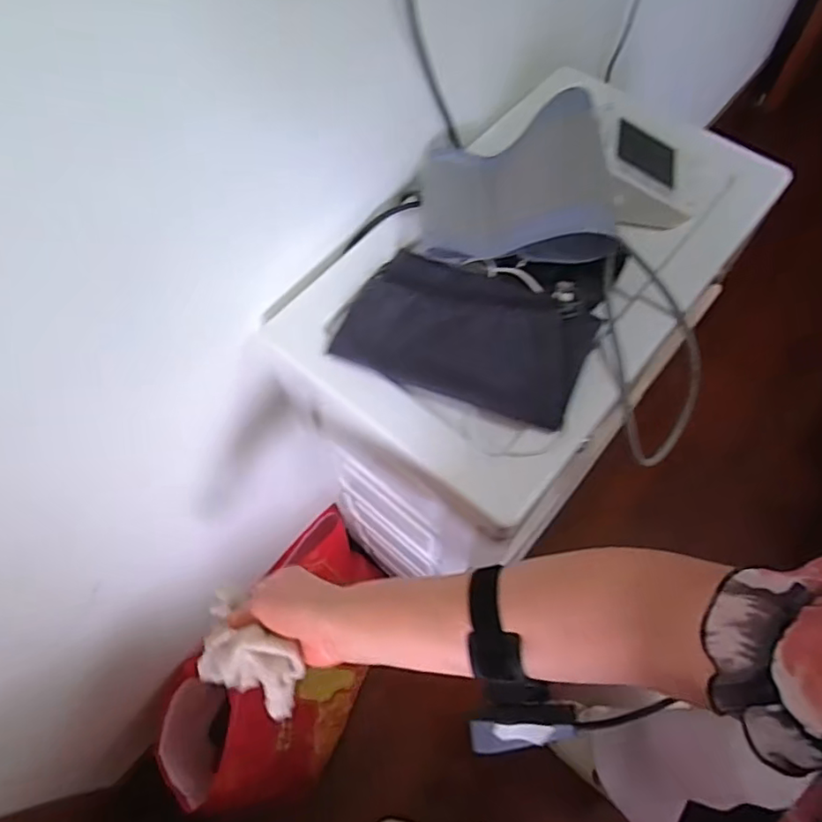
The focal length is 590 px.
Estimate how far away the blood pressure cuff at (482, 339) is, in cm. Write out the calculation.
Endpoints: (327, 345), (594, 343)
True size ≈ 24.9 cm
Size in pixels = √((594 − 327)² + (345 − 343)²) = 267 px
Depth = focal length × true size / size in pixels = 590 × 24.9 / 267 = 55.0 cm
